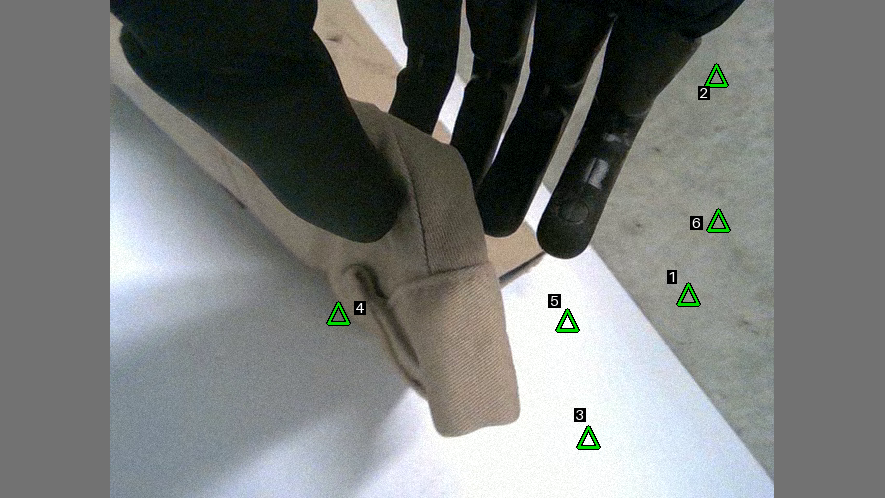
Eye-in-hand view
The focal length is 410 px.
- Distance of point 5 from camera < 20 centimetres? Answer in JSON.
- {"answer": false}
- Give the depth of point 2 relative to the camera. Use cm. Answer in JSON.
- {"answer_cm": 56.8}
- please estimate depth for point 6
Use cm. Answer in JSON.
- {"answer_cm": 59.1}
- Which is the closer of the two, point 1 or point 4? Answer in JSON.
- {"answer": "point 4"}
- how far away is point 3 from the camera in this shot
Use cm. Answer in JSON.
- {"answer_cm": 32.1}
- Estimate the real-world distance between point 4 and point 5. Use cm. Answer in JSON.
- {"answer_cm": 28.4}
